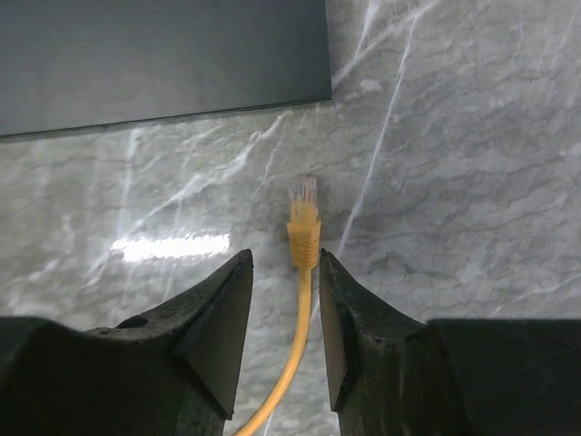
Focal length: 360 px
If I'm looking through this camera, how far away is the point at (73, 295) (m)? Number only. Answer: 0.178
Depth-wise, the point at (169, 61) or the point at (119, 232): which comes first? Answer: point at (169, 61)
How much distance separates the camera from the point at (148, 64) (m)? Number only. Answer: 0.128
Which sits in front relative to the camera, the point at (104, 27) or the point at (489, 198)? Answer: point at (104, 27)
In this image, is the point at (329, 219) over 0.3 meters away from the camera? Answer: No
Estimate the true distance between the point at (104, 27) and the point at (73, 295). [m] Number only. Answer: 0.128
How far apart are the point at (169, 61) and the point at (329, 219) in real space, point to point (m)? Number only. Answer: 0.095
